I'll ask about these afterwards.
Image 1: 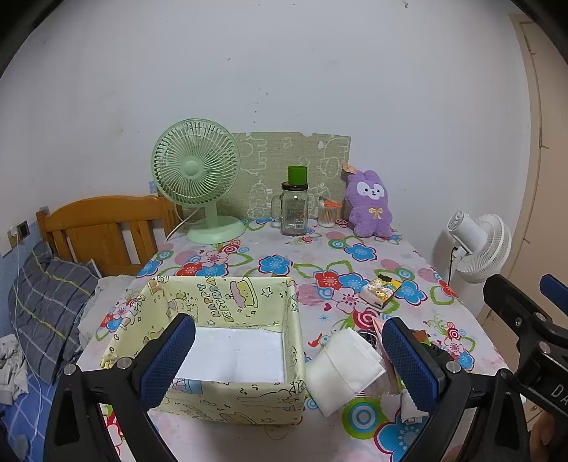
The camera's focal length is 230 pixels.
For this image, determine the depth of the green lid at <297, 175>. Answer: about 57.6cm
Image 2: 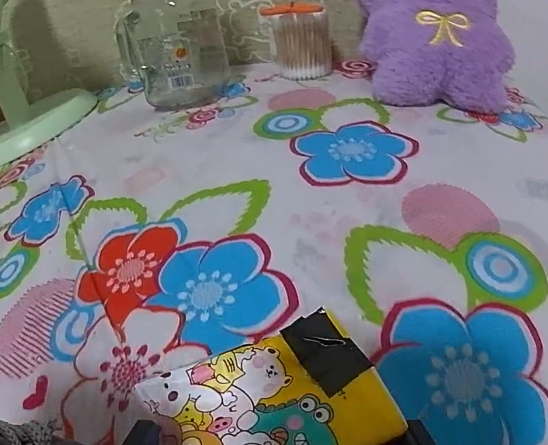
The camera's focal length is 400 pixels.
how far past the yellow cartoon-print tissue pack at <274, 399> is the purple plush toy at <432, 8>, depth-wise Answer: about 17.4cm
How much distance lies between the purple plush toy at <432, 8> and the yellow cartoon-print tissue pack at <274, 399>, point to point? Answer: about 31.8cm
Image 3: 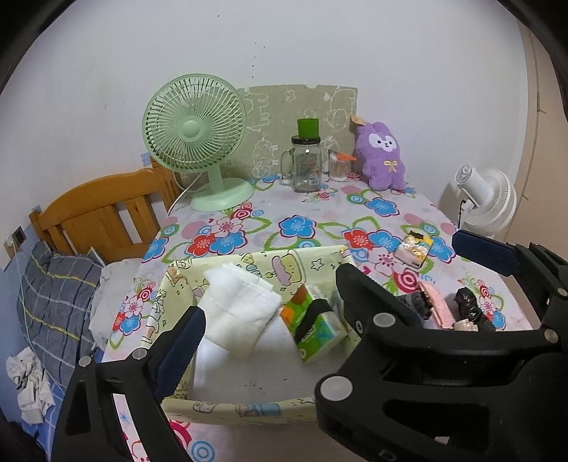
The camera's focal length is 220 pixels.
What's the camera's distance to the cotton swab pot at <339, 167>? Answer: about 57.5cm
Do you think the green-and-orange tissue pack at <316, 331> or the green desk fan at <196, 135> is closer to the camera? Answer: the green-and-orange tissue pack
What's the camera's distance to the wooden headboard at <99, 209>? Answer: about 58.9cm
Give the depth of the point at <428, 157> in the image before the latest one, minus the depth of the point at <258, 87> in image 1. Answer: -34.3cm
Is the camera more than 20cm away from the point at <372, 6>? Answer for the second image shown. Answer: yep
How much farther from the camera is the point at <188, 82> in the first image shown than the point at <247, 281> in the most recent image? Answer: 35.8cm
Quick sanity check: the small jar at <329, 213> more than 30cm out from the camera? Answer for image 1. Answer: yep
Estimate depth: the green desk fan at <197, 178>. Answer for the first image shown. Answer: about 47.1cm
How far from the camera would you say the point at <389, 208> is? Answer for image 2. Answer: about 20.8cm
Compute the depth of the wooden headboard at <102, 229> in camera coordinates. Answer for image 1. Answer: about 71.0cm
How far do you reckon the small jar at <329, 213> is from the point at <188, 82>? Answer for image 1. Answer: about 62.6cm
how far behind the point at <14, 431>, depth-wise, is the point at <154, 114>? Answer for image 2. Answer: about 29.5cm
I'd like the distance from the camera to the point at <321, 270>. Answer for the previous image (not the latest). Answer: about 17.8cm
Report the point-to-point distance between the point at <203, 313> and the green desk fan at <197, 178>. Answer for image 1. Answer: about 30.8cm
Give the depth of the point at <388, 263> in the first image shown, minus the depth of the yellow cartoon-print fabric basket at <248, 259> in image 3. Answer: 27.0cm
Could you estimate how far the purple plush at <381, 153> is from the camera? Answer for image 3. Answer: about 52.0cm
